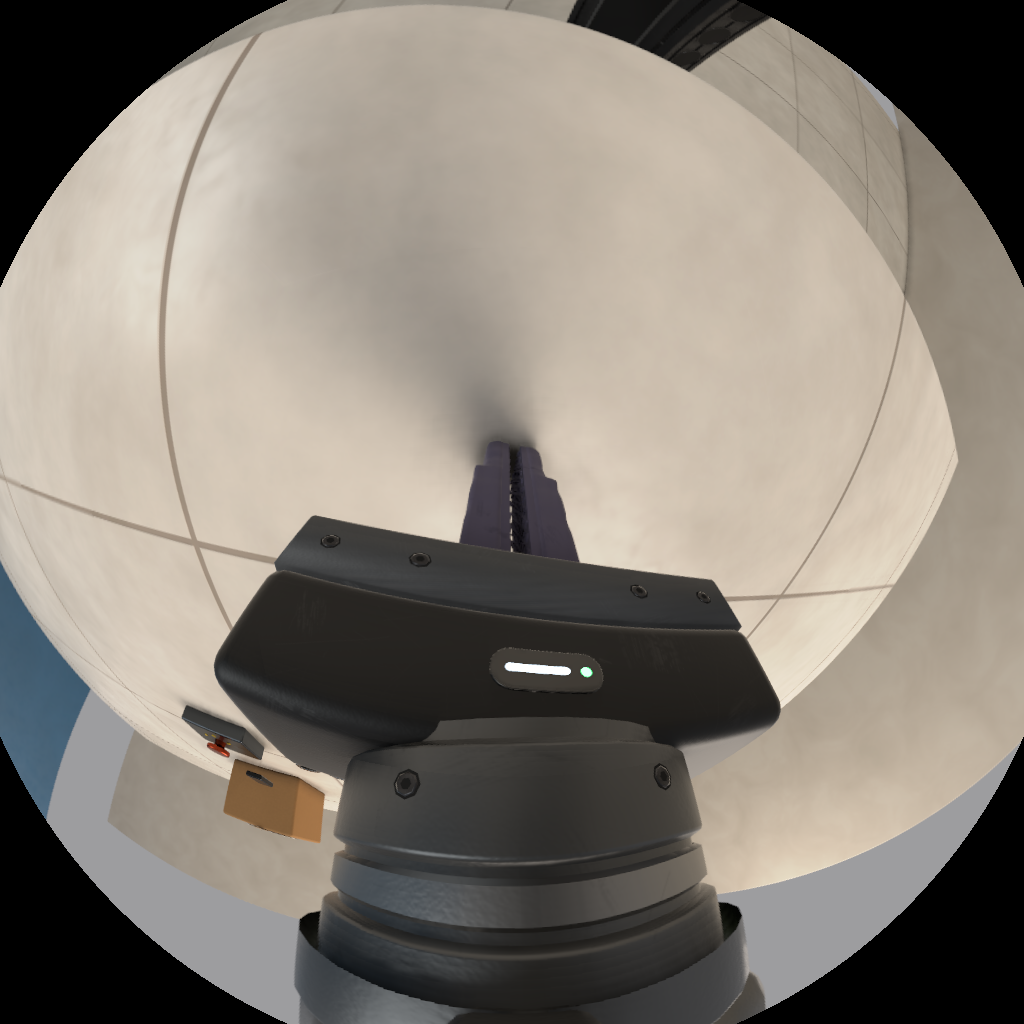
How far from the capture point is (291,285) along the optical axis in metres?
0.116

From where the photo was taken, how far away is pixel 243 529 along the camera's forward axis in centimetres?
18.4

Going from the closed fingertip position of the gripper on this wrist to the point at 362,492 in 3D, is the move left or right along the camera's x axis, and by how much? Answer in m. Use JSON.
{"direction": "left", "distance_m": 0.086}

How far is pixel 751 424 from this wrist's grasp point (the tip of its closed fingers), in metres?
0.170

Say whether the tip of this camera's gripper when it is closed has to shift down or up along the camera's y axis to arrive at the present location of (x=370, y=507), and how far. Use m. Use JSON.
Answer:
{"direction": "down", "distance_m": 0.023}

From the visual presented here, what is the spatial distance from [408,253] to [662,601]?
0.563 feet

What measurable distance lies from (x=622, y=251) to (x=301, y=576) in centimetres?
18.7

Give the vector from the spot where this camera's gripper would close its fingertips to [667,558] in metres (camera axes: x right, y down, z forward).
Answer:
(0.122, 0.062, 0.057)

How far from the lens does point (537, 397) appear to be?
6.57 inches

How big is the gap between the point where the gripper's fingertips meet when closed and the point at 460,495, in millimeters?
34

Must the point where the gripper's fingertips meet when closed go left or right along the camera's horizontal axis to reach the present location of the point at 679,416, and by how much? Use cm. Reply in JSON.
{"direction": "right", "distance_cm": 10.2}

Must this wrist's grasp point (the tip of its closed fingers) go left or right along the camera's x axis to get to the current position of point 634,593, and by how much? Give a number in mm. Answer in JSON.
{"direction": "right", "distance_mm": 30}

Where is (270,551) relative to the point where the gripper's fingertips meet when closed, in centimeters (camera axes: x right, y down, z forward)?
(-17.1, 5.4, 1.2)

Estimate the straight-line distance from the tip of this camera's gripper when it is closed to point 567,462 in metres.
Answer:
0.033

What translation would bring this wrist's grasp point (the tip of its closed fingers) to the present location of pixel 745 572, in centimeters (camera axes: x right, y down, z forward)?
(22.9, 8.5, 8.7)

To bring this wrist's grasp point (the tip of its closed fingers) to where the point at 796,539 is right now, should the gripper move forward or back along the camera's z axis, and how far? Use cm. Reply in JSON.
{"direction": "forward", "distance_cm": 7.7}

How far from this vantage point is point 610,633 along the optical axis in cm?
6.0

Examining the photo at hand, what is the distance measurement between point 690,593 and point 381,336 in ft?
0.542

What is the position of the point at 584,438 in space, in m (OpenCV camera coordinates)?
(0.040, -0.041, 0.182)

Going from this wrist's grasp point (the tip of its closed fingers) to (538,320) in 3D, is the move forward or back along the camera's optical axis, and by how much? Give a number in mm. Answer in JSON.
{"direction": "back", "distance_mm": 38}
